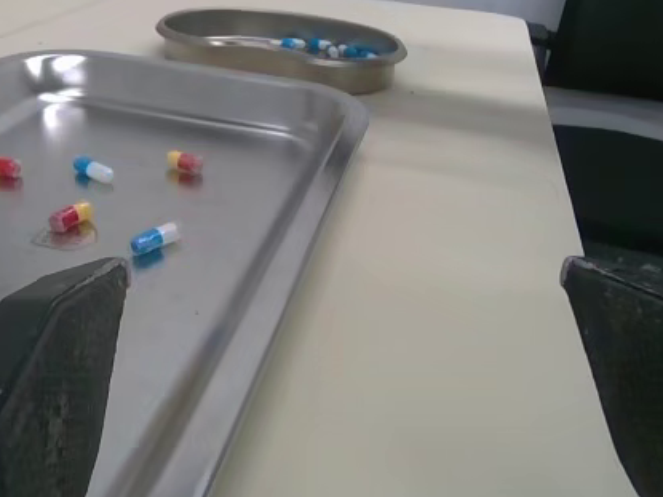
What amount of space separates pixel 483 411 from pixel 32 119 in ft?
0.904

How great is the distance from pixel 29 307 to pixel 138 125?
11.07 inches

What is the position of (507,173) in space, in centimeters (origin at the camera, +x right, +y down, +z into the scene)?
(9.3, -4.0, 33.6)

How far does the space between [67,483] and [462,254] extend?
0.209m

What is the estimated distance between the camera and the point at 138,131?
1.082 feet

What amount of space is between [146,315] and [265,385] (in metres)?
0.049

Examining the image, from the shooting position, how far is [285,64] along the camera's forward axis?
397 mm

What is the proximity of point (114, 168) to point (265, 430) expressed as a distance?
0.170 m

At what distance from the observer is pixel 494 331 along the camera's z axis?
22.2 cm

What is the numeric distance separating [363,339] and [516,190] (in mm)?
148

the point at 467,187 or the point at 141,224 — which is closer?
the point at 141,224

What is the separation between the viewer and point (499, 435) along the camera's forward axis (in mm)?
183

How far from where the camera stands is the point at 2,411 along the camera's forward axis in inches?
2.32

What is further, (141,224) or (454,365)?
(141,224)

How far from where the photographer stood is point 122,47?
456 mm

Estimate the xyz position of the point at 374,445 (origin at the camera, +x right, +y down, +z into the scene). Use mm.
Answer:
(12, 53, 175)

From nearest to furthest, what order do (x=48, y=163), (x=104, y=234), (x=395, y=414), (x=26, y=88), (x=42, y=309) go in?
(x=42, y=309), (x=395, y=414), (x=104, y=234), (x=48, y=163), (x=26, y=88)

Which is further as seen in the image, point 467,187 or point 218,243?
point 467,187

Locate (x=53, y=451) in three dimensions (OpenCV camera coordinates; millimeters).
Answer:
(-31, 23, 70)

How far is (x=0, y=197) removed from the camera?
0.261 metres

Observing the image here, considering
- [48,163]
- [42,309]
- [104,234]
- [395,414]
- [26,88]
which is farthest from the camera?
[26,88]

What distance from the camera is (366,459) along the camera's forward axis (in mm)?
170

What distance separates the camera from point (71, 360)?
7.6 cm
